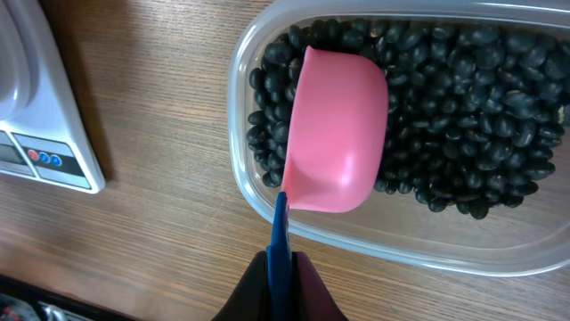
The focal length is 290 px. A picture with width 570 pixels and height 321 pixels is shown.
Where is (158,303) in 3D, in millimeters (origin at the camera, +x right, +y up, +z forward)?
(-169, -195, 390)

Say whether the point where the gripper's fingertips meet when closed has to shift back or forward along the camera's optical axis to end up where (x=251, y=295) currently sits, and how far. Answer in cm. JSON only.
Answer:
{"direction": "back", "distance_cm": 3.0}

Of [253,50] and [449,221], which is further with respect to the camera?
[449,221]

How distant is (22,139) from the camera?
264mm

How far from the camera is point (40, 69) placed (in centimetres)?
21.5

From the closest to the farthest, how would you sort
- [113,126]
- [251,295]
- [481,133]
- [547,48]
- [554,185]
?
1. [251,295]
2. [547,48]
3. [481,133]
4. [554,185]
5. [113,126]

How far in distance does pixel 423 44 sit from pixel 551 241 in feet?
0.578

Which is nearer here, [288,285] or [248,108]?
[288,285]

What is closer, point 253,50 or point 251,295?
point 251,295

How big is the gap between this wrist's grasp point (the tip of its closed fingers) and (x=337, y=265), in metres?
0.184

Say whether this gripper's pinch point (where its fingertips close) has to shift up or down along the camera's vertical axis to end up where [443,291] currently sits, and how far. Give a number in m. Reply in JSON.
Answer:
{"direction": "down", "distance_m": 0.076}

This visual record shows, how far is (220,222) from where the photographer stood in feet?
0.905

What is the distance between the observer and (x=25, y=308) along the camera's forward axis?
46.3cm

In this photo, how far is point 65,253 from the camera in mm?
395

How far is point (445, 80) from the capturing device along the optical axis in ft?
0.412

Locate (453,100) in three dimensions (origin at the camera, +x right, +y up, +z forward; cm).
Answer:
(8.0, 2.8, 13.4)

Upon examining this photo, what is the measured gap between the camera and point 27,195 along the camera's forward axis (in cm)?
34.9

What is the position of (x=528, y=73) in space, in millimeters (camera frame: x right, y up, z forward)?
(99, 35, 115)

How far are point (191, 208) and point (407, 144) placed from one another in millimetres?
204

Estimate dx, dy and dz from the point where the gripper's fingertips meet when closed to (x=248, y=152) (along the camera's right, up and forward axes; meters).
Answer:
(-0.016, 0.039, 0.051)

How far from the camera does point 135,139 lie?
25.5cm

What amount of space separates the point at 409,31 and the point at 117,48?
20.4cm

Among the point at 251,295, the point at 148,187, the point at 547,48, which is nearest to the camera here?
the point at 251,295

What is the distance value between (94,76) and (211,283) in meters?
0.242

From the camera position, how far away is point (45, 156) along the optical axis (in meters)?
0.268

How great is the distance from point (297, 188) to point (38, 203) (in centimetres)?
38.5

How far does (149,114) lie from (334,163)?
0.594ft
